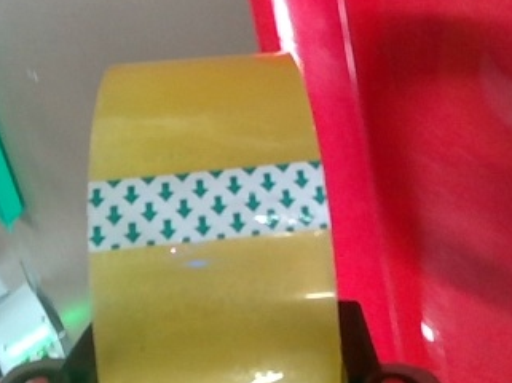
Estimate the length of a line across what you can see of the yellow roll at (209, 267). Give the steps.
Real size ≈ 5.0 cm
Edges: (90, 279), (331, 255)
Size in pixels = sqrt((331 - 90)^2 + (279 - 255)^2) = 242 px
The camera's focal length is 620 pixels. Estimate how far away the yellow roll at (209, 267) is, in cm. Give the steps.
Depth = focal length * real size / size in pixels = 620 * 5.0 / 242 = 12.8 cm
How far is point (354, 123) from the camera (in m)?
0.263
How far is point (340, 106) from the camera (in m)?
0.259
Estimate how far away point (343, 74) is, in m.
0.255
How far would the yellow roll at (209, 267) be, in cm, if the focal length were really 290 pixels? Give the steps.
Depth = focal length * real size / size in pixels = 290 * 5.0 / 242 = 6.0 cm
